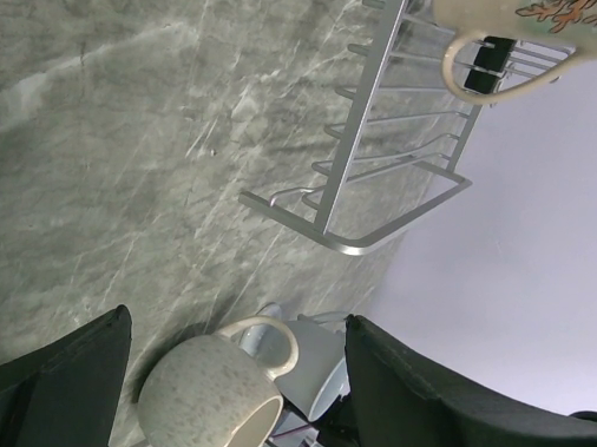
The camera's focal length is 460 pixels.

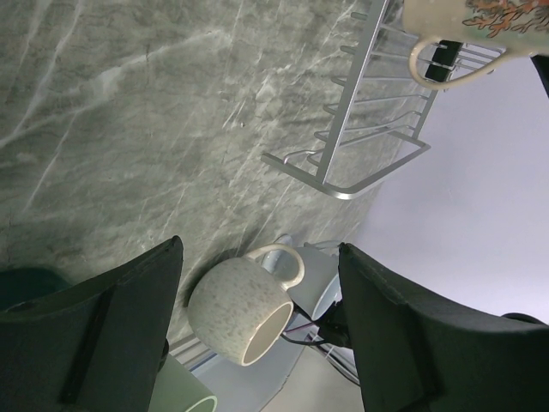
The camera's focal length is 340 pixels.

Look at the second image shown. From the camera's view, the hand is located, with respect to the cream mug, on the left.
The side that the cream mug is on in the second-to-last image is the right.
